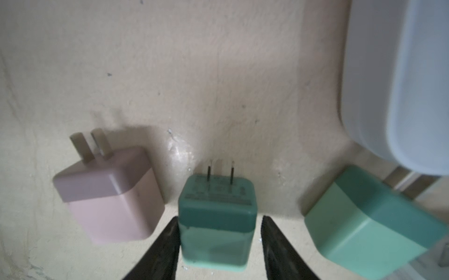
After turning the image 90 degrees clockwise, is the green plug at [216, 194] below or above the pink plug at [109, 194]?
(A) below
(B) above
(A) below
If a scanner read the photo column by column starting from the right, which would it reach first: the pink plug at [109, 194] or the green plug at [216, 194]?
(A) the pink plug
(B) the green plug
(B) the green plug
